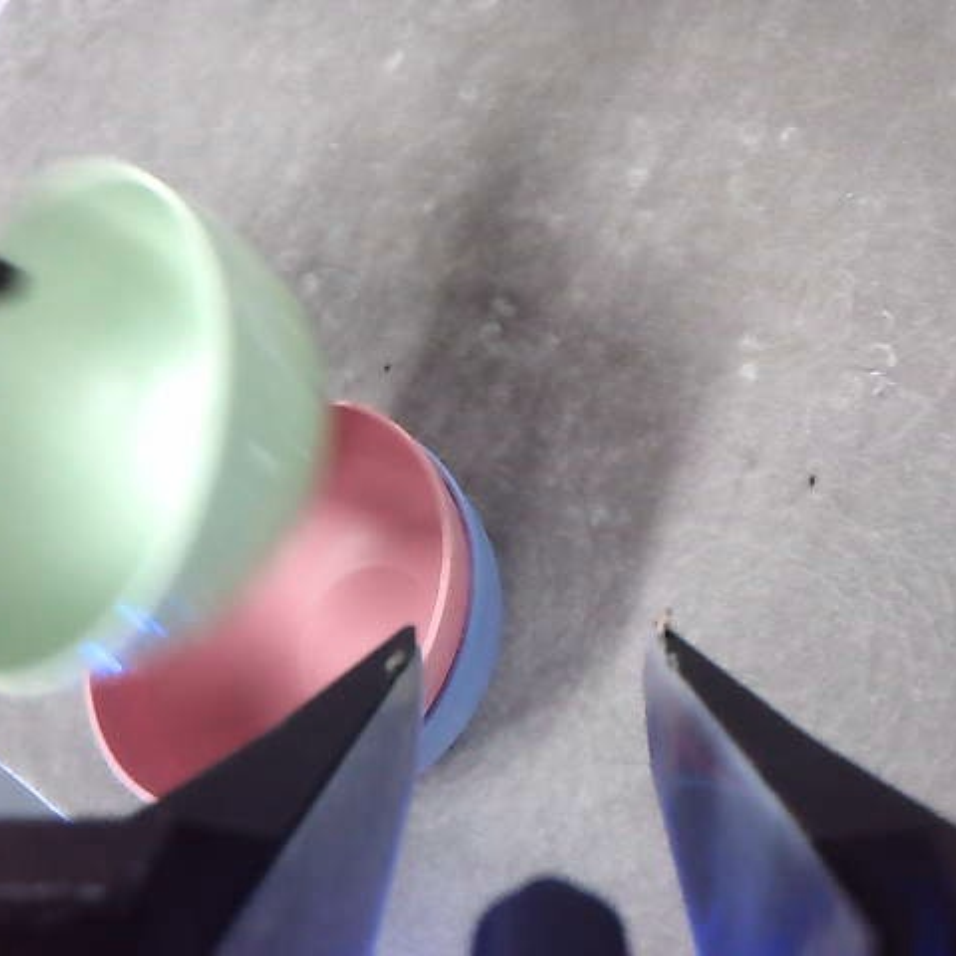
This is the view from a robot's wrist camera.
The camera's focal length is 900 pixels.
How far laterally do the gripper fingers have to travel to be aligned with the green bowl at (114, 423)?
left by 137 mm
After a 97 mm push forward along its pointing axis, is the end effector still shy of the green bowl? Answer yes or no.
yes
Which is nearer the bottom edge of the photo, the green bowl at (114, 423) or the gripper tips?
the gripper tips
